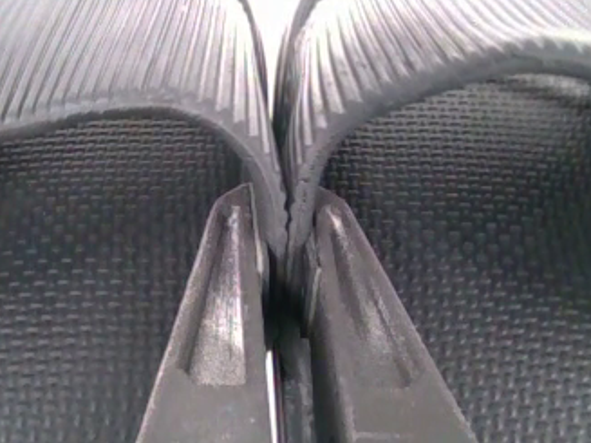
viewer distance to the spot at pixel (566, 257) (cm) ... 13.9
range to the black slippers located at (24, 273) (cm) ... 13.0
closest to lens, the spot at pixel (389, 192) or the spot at pixel (69, 402) ... spot at pixel (69, 402)
the spot at pixel (515, 138) distance to camera (cm) ... 14.2
range to the spot at pixel (445, 333) (cm) ... 12.7
depth reading for the spot at pixel (568, 366) (cm) ... 12.7
the black slippers located at (24, 273) ↔ the spot at pixel (138, 272) distance (cm) ... 2.7
